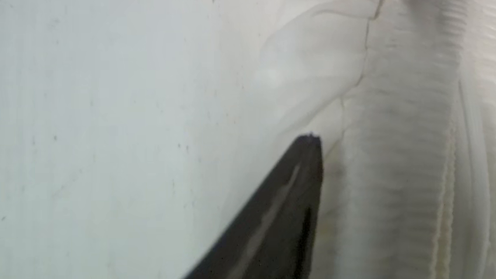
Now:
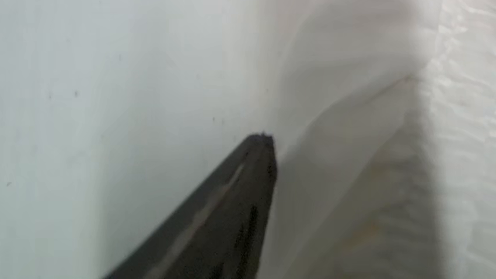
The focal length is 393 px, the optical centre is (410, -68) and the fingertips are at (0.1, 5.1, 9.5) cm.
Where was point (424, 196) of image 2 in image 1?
[361, 197]
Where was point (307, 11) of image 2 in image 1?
[257, 44]
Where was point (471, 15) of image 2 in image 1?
[397, 36]
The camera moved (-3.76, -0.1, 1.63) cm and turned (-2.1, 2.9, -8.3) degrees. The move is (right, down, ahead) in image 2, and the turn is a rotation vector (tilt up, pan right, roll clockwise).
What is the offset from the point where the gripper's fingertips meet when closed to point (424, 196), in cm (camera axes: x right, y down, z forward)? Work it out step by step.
Match in image 1: (361, 197)
Lens distortion: small
With the camera's turn undone = (361, 197) rotated by (2.1, -2.9, 8.3) degrees = (306, 168)
Shift in x = 306 − 424 = -118 px
Pixels from centre = 306 − 410 = -104 px
Depth = (focal length × move right − pixels from centre × move ahead) ÷ shift = (393 × (-3.76) − (-104) × 1.63) ÷ (-118) = (-1477.68 − (-169.52)) ÷ (-118) = -1308.16 ÷ (-118) = 11.1 cm
Right of the camera ≈ 0.4 cm
Down from the camera ≈ 7.0 cm
From the fingertips = (right, down, depth) − fingertips = (0.4, 7.0, 11.1) − (0.1, 5.1, 9.5) = (0.3, 1.9, 1.6) cm
Between the fingers? no
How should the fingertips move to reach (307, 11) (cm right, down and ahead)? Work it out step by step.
Match in image 1: (257, 44)
Lens distortion: small
With the camera's turn undone = (257, 44) rotated by (2.1, -2.9, 8.3) degrees = (221, 6)
Shift in x = 221 − 307 = -86 px
Pixels from centre = 221 − 410 = -189 px
Depth = (focal length × move right − pixels from centre × move ahead) ÷ shift = (393 × (-3.76) − (-189) × 1.63) ÷ (-86) = (-1477.68 − (-308.07)) ÷ (-86) = -1169.61 ÷ (-86) = 13.6 cm
Right of the camera = (x − centre x) × depth ÷ focal length = (307 − 410) × 13.6 ÷ 393 = -3.6 cm
Down from the camera = (y − centre y) × depth ÷ focal length = (11 − (-68)) × 13.6 ÷ 393 = 2.7 cm
From the fingertips = (right, down, depth) − fingertips = (-3.6, 2.7, 13.6) − (0.1, 5.1, 9.5) = (-3.7, -2.4, 4.1) cm
Between the fingers? no
